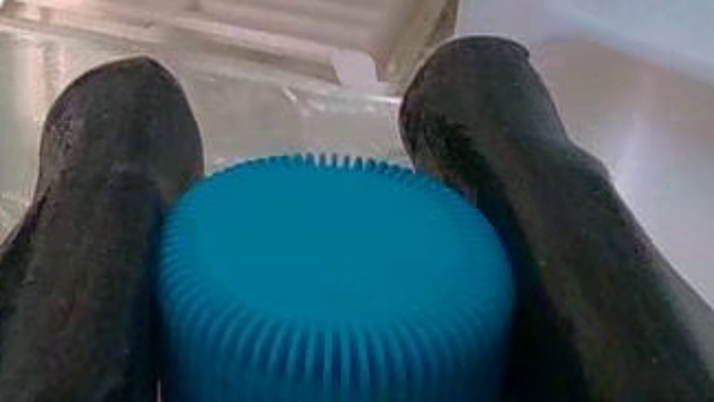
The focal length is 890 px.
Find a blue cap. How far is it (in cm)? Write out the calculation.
Position in the image: (332, 288)
Opposite edges: (162, 332), (504, 352)
Size in pixels = √((504 − 162)² + (352 − 332)²) = 343 px
Real size ≈ 2.6 cm
Depth = focal length × real size / size in pixels = 890 × 2.6 / 343 = 6.7 cm
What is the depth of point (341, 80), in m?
0.532
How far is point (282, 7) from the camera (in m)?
0.598
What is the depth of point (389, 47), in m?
0.548
